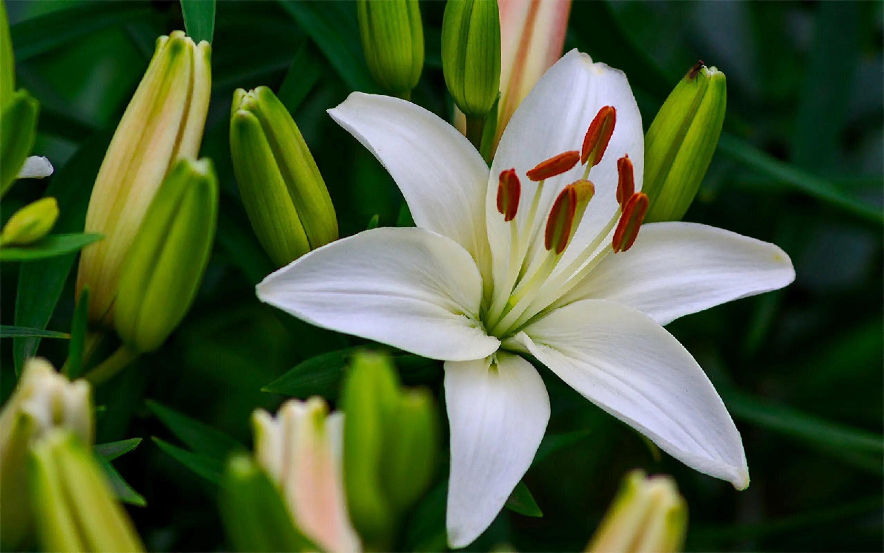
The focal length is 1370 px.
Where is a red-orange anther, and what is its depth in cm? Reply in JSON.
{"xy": [560, 219], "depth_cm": 44.6}
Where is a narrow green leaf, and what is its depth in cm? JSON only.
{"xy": [57, 268], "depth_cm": 45.4}
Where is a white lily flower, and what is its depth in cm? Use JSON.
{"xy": [536, 280], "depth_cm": 45.8}
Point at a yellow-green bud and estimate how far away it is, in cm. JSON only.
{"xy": [143, 161], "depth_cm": 41.3}
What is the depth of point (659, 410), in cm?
42.1
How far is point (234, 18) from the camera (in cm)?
58.7
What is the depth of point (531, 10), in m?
0.47
